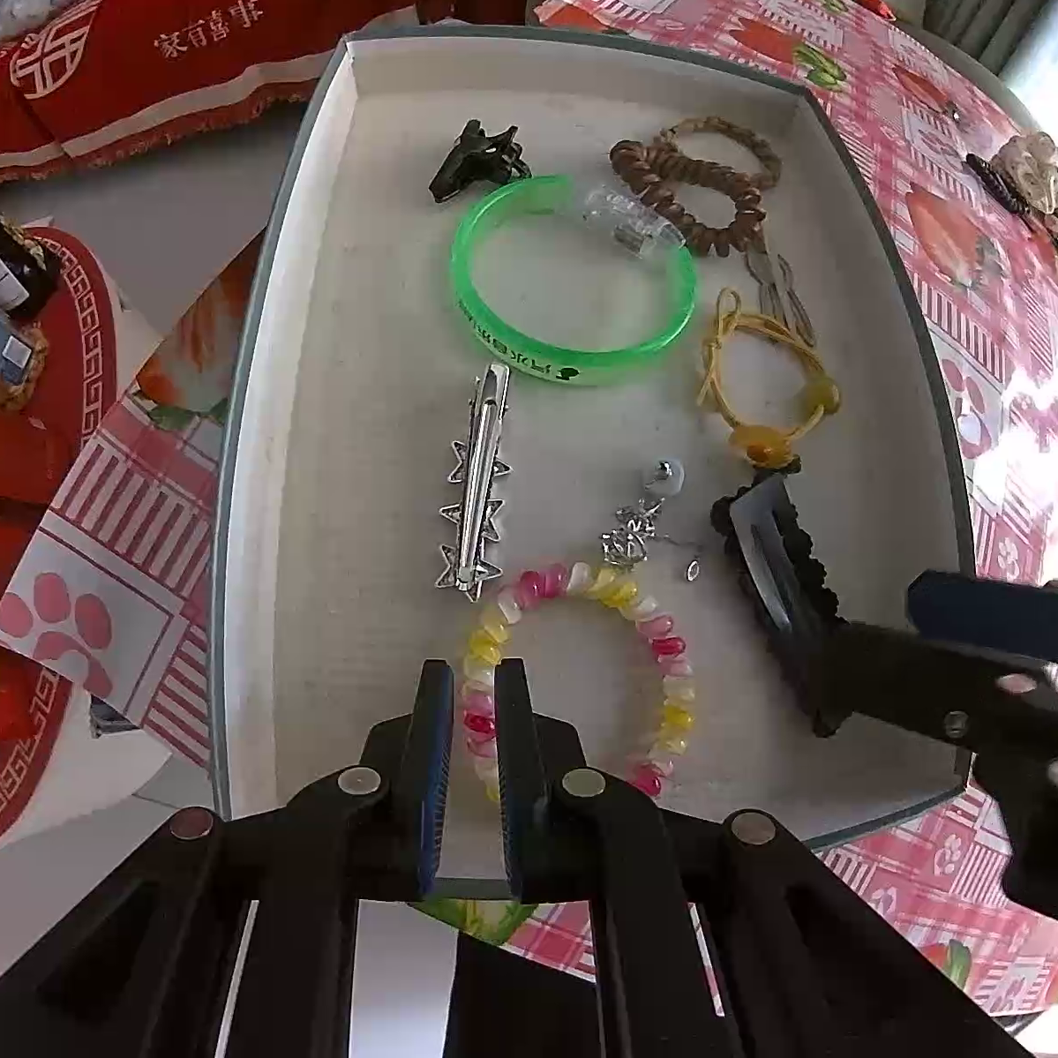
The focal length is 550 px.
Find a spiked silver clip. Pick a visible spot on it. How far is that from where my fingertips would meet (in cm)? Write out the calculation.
Where the fingertips would meet: at (474, 677), depth ≈ 13.1 cm
Spiked silver clip: at (477, 456), depth ≈ 14.3 cm
Forward = object depth - fingertip depth = 14.3 - 13.1 = 1.2 cm
Right of the fingertips ≈ 0.1 cm
Down from the fingertips ≈ -5.6 cm
Distance = sqrt(forward^2 + right^2 + down^2) = sqrt(1.2^2 + 0.1^2 + (-5.6)^2) = 5.7 cm
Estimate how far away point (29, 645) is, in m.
0.12
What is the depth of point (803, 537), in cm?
14.1
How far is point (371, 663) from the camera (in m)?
0.14
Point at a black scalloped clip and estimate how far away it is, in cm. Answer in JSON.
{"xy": [477, 158], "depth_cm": 15.3}
